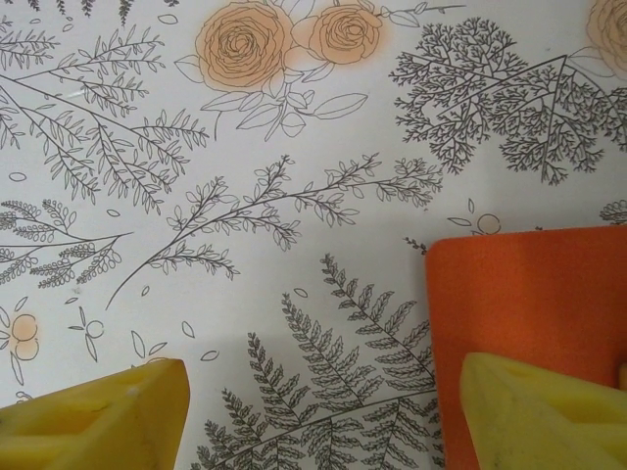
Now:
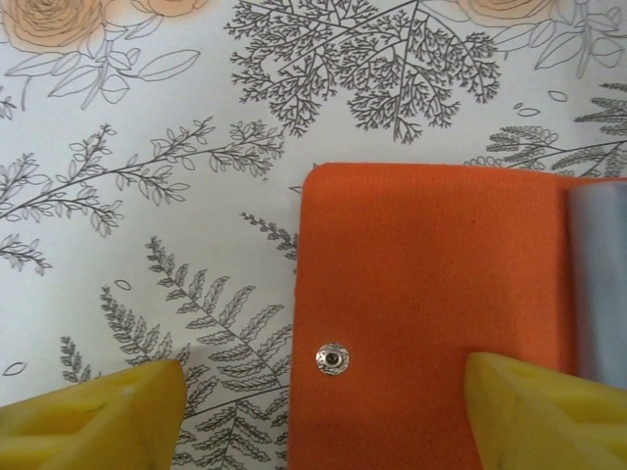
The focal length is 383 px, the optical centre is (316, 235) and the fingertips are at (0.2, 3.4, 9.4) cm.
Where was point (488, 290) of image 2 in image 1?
out of view
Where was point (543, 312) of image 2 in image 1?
out of view
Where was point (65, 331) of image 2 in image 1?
[251, 328]
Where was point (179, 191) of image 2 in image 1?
[350, 215]
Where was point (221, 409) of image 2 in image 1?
[386, 404]
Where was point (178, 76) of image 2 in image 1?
[348, 116]
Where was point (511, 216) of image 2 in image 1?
out of view
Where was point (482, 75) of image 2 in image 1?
[624, 127]
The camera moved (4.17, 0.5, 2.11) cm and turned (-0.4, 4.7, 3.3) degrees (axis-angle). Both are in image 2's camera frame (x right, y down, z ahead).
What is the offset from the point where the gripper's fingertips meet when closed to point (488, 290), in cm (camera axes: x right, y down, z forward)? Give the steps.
In image 1: out of view, so can't triangulate
Depth ≈ 9.9 cm
Right of the camera = (x - centre x) · depth / focal length = (488 - 316) · 9.9 / 383 = 4.4 cm
Down from the camera = (y - centre y) · depth / focal length = (290 - 235) · 9.9 / 383 = 1.4 cm
Offset = (right, down, depth) - fingertips = (4.4, 1.4, 9.9) - (0.2, 3.4, 9.4) = (4.2, -2.0, 0.5) cm
Between the fingers? maybe
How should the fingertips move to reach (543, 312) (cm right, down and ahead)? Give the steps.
In image 1: out of view, so can't triangulate
Depth ≈ 9.8 cm
Right of the camera = (x - centre x) · depth / focal length = (543 - 316) · 9.8 / 383 = 5.8 cm
Down from the camera = (y - centre y) · depth / focal length = (312 - 235) · 9.8 / 383 = 2.0 cm
Offset = (right, down, depth) - fingertips = (5.8, 2.0, 9.8) - (0.2, 3.4, 9.4) = (5.6, -1.4, 0.4) cm
Between the fingers? no
